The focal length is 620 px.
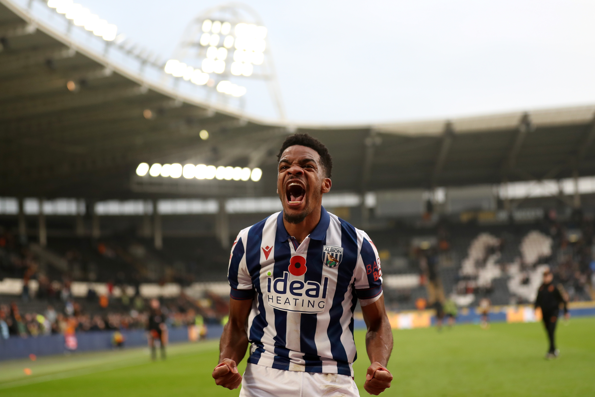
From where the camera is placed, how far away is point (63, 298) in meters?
30.6

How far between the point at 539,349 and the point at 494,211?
36.8m

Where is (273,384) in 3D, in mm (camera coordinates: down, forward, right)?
(987, 3277, -127)

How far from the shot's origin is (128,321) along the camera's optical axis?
105 feet

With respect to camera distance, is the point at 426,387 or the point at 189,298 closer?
the point at 426,387

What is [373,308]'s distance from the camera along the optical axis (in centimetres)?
354

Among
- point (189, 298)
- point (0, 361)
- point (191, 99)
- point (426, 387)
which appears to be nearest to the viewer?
point (426, 387)

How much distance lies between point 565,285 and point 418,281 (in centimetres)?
1029

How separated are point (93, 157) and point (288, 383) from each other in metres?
37.4

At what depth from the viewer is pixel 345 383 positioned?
331 cm

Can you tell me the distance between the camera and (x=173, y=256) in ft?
160

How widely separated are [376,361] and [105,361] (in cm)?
1966

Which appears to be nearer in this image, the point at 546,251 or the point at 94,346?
the point at 94,346

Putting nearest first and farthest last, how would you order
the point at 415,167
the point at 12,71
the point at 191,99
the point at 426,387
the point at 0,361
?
the point at 426,387 < the point at 0,361 < the point at 12,71 < the point at 191,99 < the point at 415,167

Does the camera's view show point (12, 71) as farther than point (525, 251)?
No

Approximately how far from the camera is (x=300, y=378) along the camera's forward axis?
325cm

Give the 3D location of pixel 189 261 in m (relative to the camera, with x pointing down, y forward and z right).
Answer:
(4.95, 48.59, -8.47)

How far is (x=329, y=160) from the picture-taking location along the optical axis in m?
3.56

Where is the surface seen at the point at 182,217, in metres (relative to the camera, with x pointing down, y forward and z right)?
(1.63, 53.09, -9.89)

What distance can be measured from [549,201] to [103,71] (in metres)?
39.7

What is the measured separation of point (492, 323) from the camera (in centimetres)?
3709

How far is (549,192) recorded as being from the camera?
52.5 metres

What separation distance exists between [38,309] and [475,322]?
2572 cm
